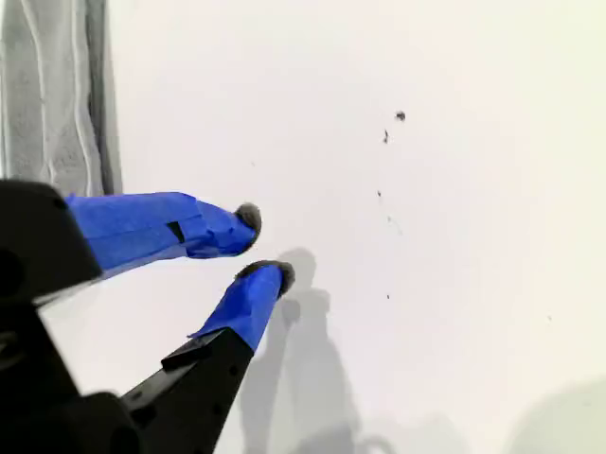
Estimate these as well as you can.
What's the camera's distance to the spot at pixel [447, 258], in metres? 0.14 m, roughly.
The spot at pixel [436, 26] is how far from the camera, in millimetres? I'd say 164 mm.
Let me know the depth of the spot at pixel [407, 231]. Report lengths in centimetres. It's 15 cm away.
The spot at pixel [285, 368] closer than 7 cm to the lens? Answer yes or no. no
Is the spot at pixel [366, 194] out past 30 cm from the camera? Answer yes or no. no
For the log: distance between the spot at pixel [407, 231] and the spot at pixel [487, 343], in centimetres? About 4 cm apart.
